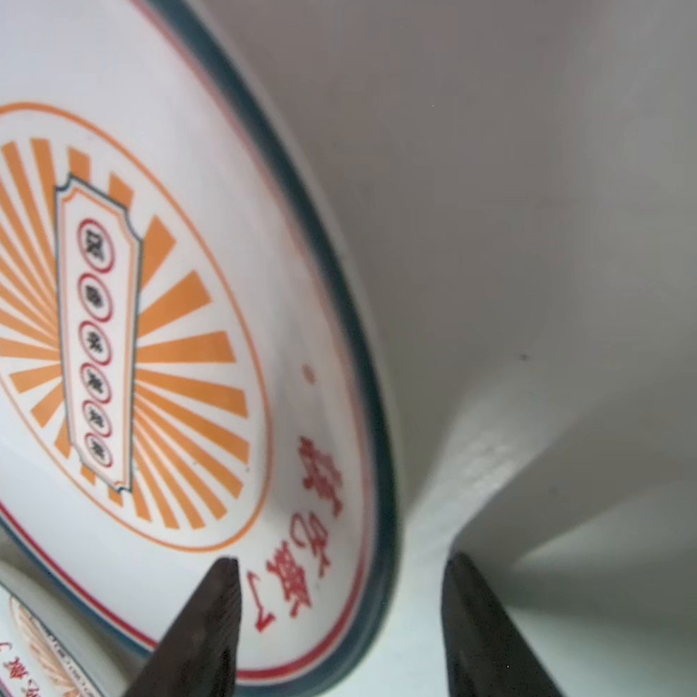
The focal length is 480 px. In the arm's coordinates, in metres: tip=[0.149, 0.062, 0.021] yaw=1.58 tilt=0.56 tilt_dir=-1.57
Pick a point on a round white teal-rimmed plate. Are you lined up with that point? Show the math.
Round white teal-rimmed plate: pixel (97, 273)
Spot straight below the gripper: (360, 544)
Error right in the image ≈ -0.069 m
Error up in the image ≈ 0.045 m
Image right, in the arm's axes = (cos(yaw), sin(yaw)) = (cos(1.58), sin(1.58)) = (-0.009, 1.000)
Image up, in the arm's axes = (-sin(yaw), cos(yaw)) = (-1.000, -0.009)
Move = error right × image right + error up × image up = -0.069 × (-0.009, 1.000) + 0.045 × (-1.000, -0.009) = (-0.044, -0.069) m
New position = tip + move = (0.149, 0.062) + (-0.044, -0.069) = (0.105, -0.007) m
Length of the move = √((-0.044)² + (-0.069)²) = 0.082 m
Lined up (within 0.02 m)? 0.082 ≥ 0.02, so no
